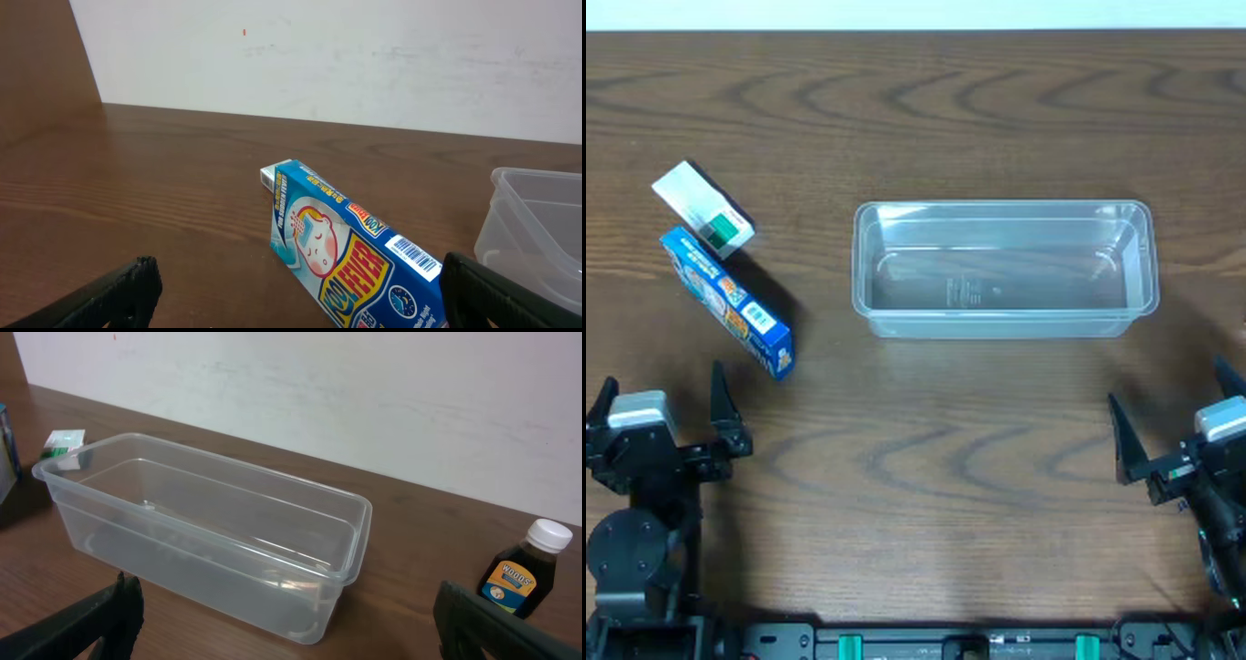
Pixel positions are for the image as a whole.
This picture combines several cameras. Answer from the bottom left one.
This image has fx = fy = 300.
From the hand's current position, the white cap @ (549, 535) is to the right.
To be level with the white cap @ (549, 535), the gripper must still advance 15.7 centimetres.
